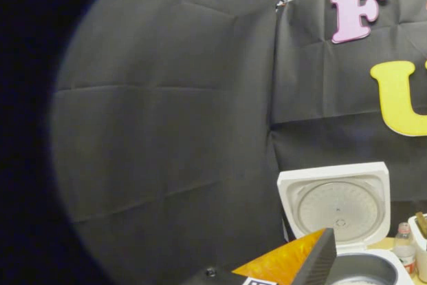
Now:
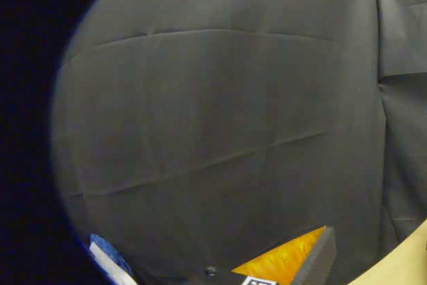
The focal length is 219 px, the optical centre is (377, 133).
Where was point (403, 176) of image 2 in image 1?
hidden
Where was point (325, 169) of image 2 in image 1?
[220, 217]
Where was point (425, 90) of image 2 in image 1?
[315, 136]
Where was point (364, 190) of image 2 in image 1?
[264, 236]
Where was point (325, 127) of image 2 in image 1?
[215, 178]
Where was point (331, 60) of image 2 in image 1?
[218, 110]
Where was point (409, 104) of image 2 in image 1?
[300, 151]
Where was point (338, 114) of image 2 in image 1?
[227, 164]
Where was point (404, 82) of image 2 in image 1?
[293, 128]
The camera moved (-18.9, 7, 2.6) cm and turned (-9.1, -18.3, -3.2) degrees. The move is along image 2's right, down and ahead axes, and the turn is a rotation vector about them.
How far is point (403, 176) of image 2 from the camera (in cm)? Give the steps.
In image 1: hidden, so can't triangulate
Estimated depth ≈ 106.9 cm
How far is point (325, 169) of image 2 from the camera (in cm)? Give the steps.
In image 1: (220, 217)
Lens distortion: too large to triangulate
Estimated depth ≈ 80.7 cm
